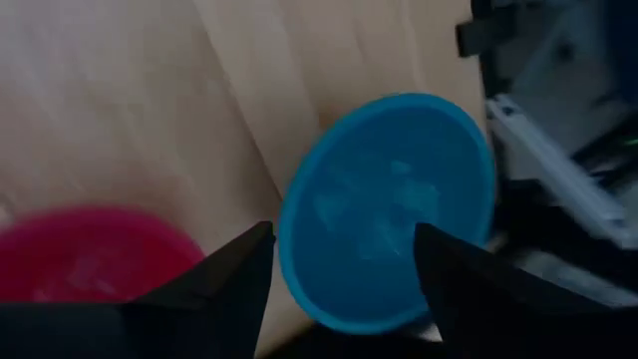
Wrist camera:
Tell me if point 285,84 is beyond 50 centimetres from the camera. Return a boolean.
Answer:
false
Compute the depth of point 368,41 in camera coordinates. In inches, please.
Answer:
9.1 inches.
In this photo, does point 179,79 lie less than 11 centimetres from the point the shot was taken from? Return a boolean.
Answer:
false
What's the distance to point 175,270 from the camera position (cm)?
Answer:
21.2 centimetres from the camera.
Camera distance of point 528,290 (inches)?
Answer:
Its depth is about 2.5 inches.
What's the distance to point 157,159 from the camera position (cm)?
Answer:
It's roughly 19.7 centimetres from the lens.
